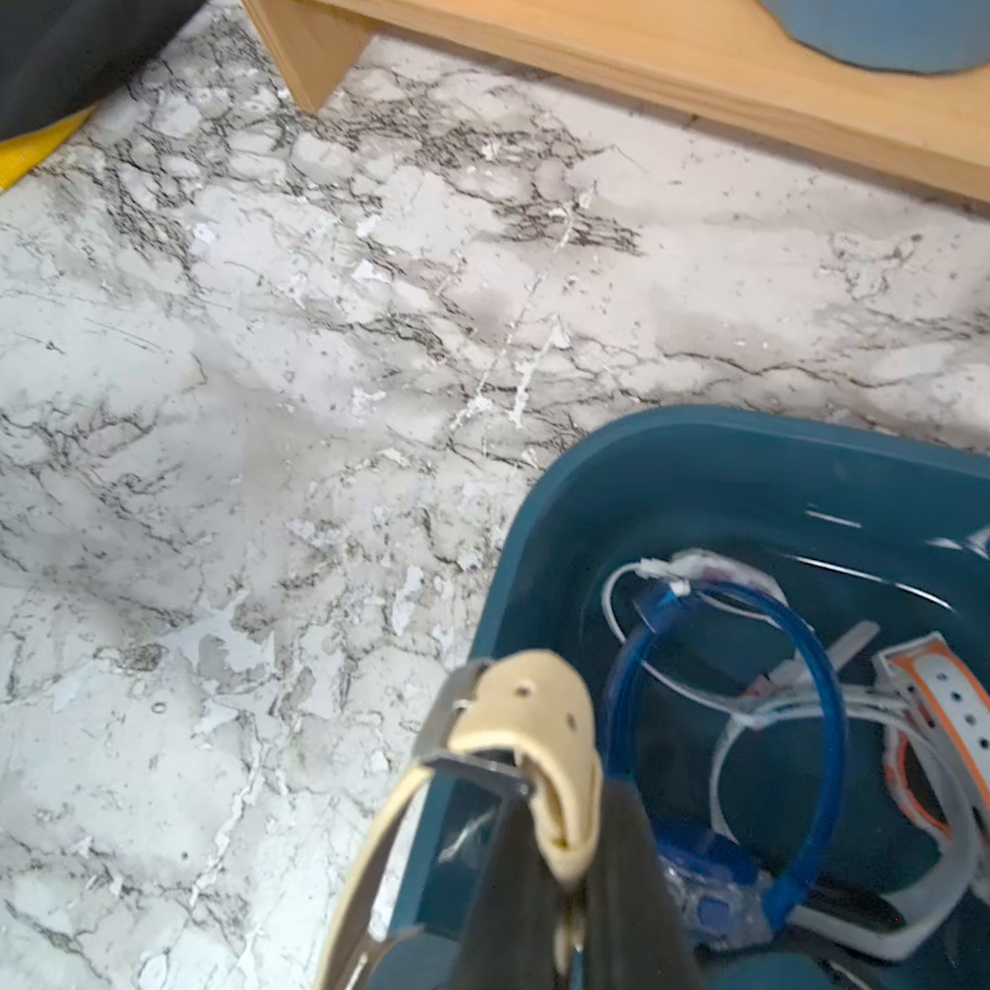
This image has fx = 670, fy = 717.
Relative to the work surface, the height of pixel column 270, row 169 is 0.0 centimeters.
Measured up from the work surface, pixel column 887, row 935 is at 2.3 centimeters.
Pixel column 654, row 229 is 0.0 centimeters above the work surface.
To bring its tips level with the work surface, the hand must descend 12.8 centimeters.
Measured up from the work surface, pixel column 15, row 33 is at 2.9 centimeters.
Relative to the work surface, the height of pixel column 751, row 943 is 5.1 centimeters.
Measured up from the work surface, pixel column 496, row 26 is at 7.5 centimeters.
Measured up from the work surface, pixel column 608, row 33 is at 7.7 centimeters.
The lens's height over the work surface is 23.4 centimeters.
